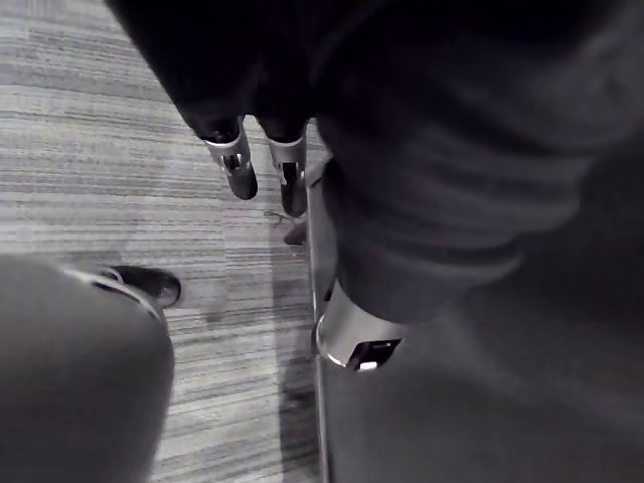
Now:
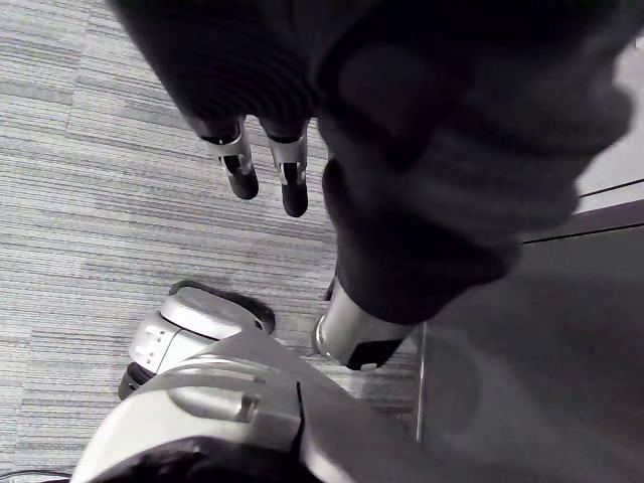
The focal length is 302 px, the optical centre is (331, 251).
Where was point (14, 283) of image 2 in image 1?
out of view
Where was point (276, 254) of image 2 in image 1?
[169, 218]
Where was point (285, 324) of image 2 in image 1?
[193, 291]
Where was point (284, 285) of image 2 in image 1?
[184, 251]
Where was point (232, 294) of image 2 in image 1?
[123, 267]
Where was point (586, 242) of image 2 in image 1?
hidden
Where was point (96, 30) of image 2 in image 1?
out of view
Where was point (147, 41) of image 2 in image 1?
on the gripper
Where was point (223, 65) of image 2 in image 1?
on the gripper
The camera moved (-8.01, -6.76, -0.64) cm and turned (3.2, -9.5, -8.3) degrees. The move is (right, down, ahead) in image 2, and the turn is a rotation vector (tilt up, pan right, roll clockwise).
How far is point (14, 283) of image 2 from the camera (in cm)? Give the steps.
Same point in image 1: out of view, so can't triangulate
Depth: about 47.1 cm
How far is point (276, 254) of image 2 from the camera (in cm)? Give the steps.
Same point in image 1: (169, 218)
Lens distortion: small
Corrected for the turn = (169, 218) rotated by (-3.2, 9.5, 8.3) degrees = (234, 219)
Disparity in x = 234 - 276 = -42 px
Pixels from centre = 234 - 331 = -97 px
Depth = (focal length * move right - pixels from centre * move ahead) / disparity = (302 * (-8.01) - (-97) * (-0.64)) / (-42) = (-2419.02 - 62.08) / (-42) = -2481.1 / (-42) = 59.1 cm
